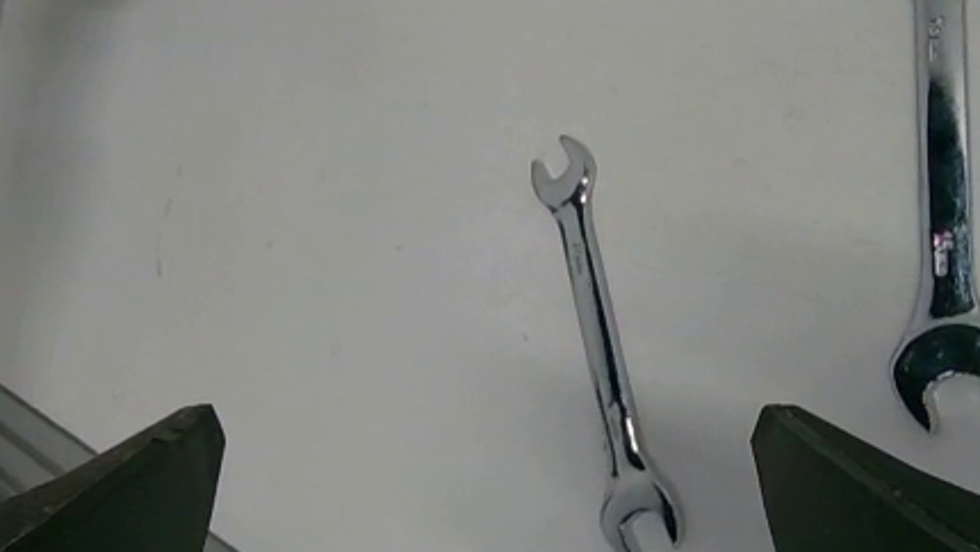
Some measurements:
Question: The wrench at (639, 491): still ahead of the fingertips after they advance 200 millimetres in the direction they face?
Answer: no

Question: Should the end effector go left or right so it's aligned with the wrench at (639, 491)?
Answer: right

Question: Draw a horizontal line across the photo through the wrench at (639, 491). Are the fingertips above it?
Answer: yes

